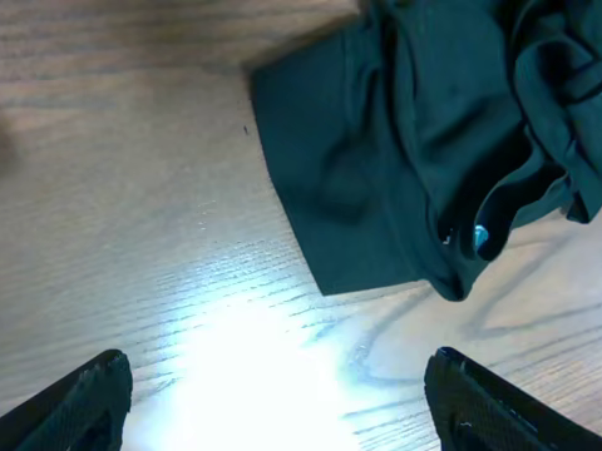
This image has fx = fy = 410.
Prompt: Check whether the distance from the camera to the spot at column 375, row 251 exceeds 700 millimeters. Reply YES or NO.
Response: NO

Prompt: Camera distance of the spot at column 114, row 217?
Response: 253 millimeters

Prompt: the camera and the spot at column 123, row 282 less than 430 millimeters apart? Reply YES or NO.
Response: YES

